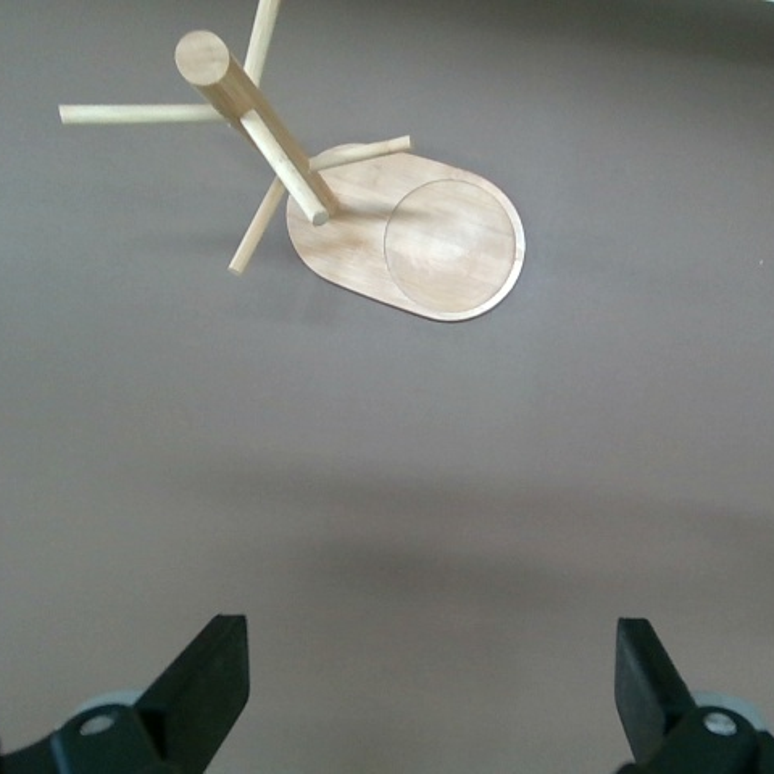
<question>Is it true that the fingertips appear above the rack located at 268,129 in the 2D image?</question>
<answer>no</answer>
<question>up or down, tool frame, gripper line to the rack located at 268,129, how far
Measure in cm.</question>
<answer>18.4 up</answer>
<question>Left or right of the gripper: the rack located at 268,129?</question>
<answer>left</answer>
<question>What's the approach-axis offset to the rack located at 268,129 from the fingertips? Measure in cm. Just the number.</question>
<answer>17.1</answer>
